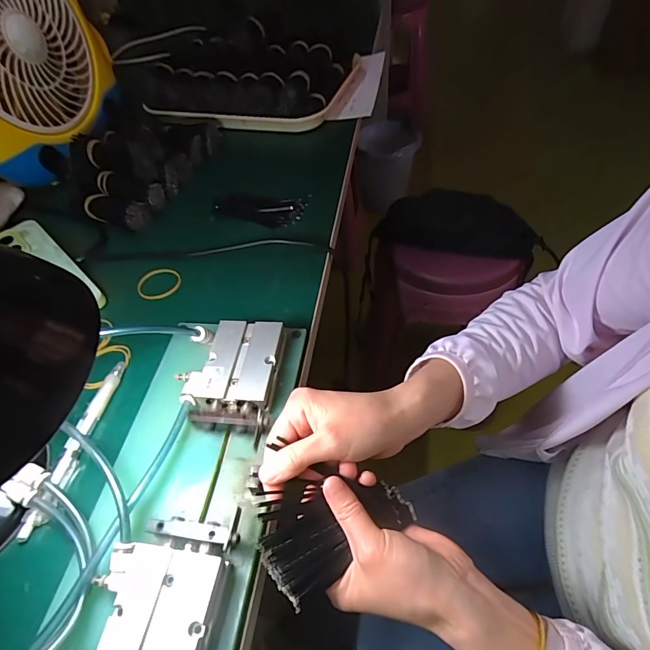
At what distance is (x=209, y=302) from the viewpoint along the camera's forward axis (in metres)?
0.402

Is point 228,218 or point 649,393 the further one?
point 228,218

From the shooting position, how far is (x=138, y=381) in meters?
0.339

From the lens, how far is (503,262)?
74.6 centimetres

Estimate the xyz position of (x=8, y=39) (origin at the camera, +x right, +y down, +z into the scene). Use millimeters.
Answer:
(-354, -312, 491)

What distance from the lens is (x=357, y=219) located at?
58.11 inches

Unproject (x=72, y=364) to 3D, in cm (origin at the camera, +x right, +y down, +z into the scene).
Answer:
(-10.7, 1.8, 16.9)

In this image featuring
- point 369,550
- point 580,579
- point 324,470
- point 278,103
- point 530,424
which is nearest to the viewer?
point 369,550

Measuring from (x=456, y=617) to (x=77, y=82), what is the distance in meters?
0.731

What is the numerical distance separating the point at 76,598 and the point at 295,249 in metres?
0.331

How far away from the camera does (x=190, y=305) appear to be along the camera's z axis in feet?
1.326

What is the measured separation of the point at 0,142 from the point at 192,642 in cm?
57.4

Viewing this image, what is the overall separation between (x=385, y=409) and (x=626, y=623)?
0.201 m

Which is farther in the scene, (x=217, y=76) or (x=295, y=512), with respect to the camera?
(x=217, y=76)

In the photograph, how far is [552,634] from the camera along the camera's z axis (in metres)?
0.218

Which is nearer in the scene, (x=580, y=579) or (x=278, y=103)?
(x=580, y=579)

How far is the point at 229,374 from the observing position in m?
0.305

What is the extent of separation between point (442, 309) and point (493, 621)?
0.630 metres

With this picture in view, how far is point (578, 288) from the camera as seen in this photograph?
0.320m

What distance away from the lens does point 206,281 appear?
41.9cm

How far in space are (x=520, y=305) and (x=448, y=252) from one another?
43.1cm

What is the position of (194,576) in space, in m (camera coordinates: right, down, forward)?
(-0.075, 0.145, 0.215)

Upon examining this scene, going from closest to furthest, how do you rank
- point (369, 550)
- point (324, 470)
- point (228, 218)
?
point (369, 550) < point (324, 470) < point (228, 218)
